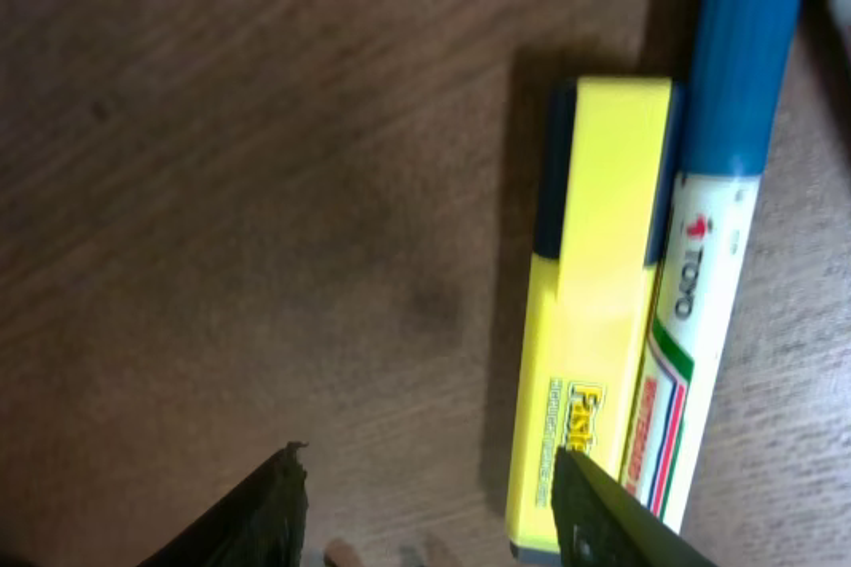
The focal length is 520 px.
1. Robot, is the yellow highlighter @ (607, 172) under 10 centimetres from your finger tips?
yes
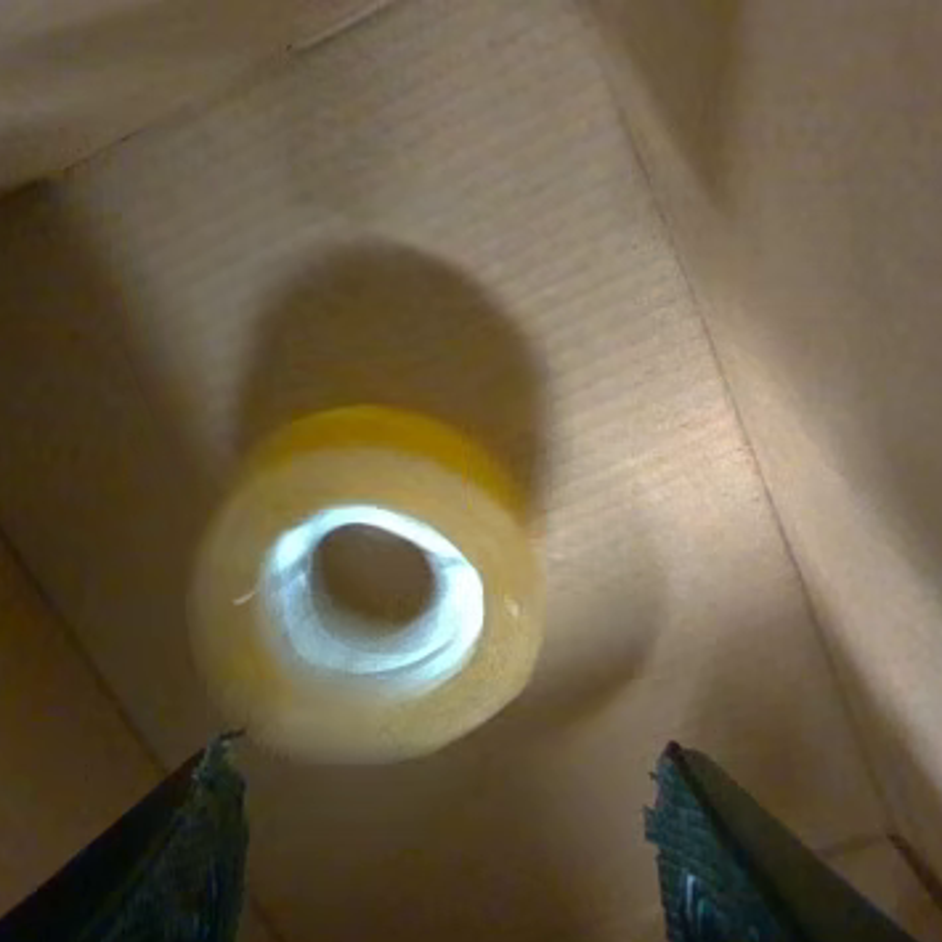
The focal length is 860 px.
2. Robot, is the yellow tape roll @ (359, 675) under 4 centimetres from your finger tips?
no
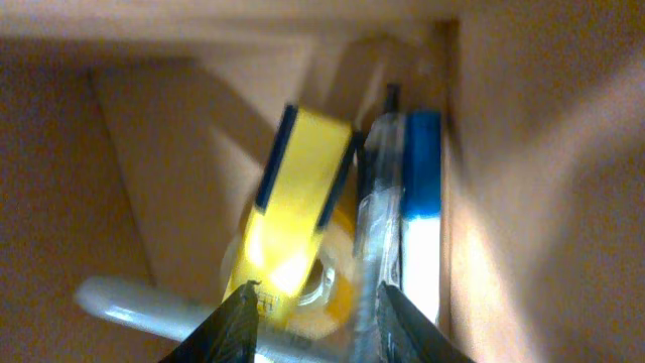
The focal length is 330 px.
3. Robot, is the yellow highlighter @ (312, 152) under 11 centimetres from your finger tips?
yes
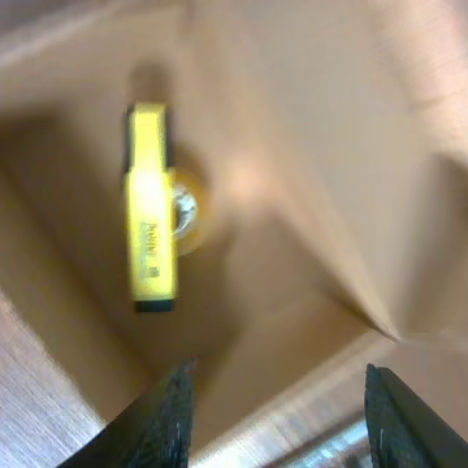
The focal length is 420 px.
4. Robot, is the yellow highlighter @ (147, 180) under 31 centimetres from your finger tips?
yes
